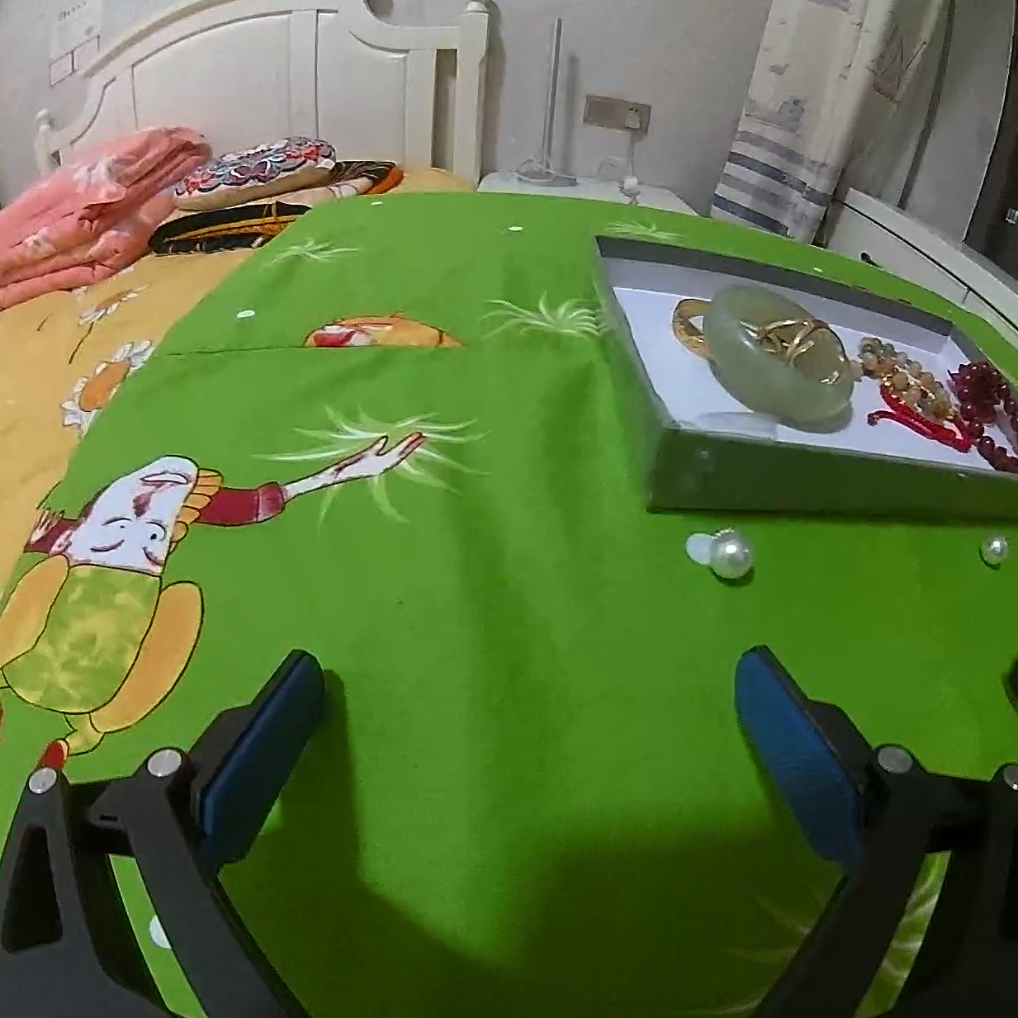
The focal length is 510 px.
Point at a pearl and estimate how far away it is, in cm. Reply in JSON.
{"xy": [731, 553], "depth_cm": 14.2}
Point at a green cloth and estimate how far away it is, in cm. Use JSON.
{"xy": [529, 829], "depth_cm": 9.8}
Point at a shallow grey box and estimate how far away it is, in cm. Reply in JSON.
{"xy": [689, 467], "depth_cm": 14.7}
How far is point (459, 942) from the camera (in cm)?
7.9
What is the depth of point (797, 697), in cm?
8.7
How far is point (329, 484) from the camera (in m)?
0.159
